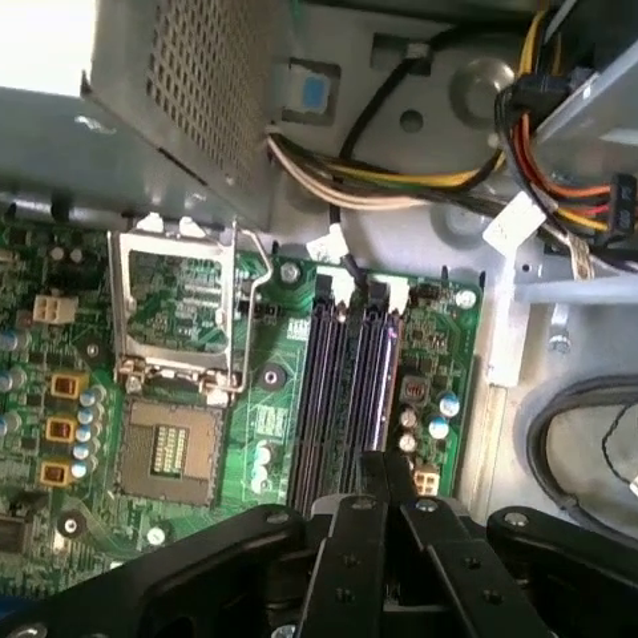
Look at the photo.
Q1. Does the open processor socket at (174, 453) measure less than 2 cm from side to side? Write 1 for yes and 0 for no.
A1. 0

